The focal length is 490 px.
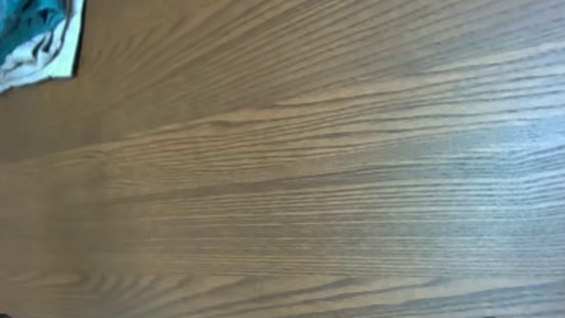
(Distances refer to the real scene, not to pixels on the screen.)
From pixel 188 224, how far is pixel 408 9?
0.980 ft

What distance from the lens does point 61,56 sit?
0.63 metres

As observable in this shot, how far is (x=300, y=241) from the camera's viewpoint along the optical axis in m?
0.45

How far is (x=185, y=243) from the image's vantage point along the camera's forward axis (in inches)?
20.42

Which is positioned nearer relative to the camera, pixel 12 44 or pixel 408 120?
pixel 408 120

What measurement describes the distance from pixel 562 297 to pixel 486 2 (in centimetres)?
21.7

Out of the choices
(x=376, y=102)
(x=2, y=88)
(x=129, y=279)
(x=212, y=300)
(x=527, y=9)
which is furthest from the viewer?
(x=2, y=88)

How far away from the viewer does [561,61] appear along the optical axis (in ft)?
1.16

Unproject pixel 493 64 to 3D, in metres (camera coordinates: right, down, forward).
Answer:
(0.155, -0.070, 0.376)

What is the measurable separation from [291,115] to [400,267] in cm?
16.5

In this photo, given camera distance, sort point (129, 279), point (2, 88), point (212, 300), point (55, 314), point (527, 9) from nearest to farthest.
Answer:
point (527, 9)
point (212, 300)
point (129, 279)
point (55, 314)
point (2, 88)

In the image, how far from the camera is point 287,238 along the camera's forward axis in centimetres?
45.5

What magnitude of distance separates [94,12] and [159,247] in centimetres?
32.2

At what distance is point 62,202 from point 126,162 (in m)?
0.14

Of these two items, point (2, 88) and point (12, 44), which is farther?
point (2, 88)

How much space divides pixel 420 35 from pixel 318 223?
0.18 meters

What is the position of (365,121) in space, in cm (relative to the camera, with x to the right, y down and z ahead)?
(6.9, -3.1, 42.4)

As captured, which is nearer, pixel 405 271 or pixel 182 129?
pixel 405 271

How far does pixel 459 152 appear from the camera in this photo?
384 mm

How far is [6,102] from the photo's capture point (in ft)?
2.37

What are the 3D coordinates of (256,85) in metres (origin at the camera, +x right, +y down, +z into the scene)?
(-0.026, -0.072, 0.483)

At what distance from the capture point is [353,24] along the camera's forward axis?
0.43 metres

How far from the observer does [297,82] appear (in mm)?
460
